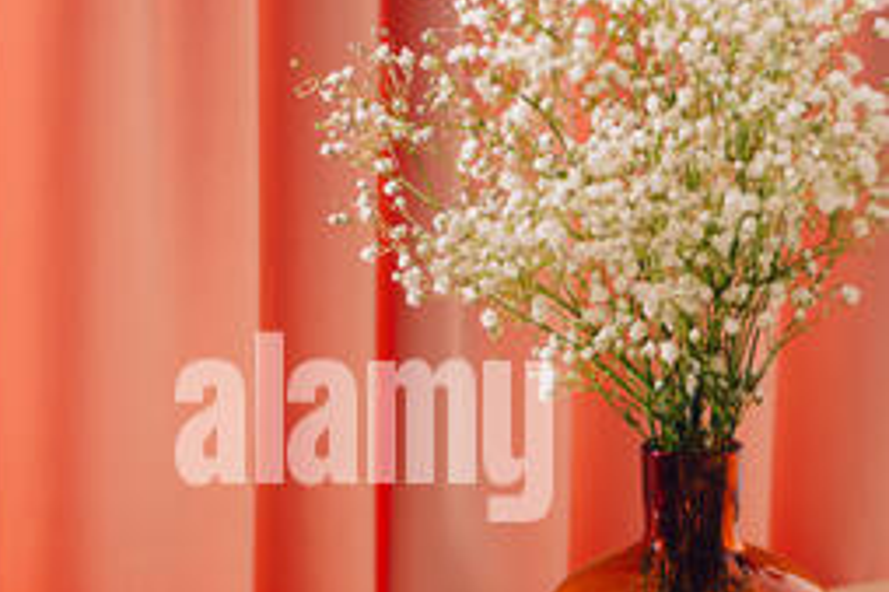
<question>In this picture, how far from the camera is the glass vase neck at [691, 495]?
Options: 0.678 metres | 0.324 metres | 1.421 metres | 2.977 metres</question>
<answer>1.421 metres</answer>
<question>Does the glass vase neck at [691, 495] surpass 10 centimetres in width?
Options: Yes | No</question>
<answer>No</answer>
